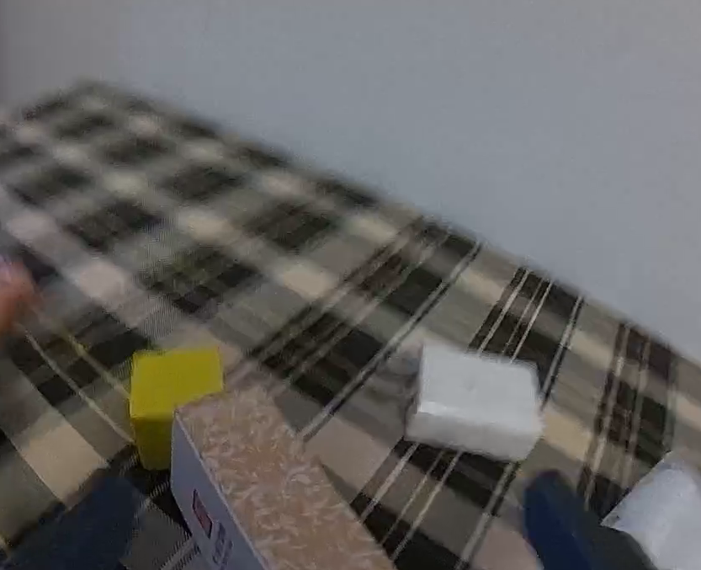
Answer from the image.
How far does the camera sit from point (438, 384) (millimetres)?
approx. 190 millimetres
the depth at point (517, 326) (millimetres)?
approx. 266 millimetres
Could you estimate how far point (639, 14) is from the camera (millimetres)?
approx. 215 millimetres
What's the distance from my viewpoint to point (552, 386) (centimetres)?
approx. 23.3 centimetres
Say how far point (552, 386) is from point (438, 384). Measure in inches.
approx. 3.1 inches
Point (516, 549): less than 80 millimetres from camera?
no
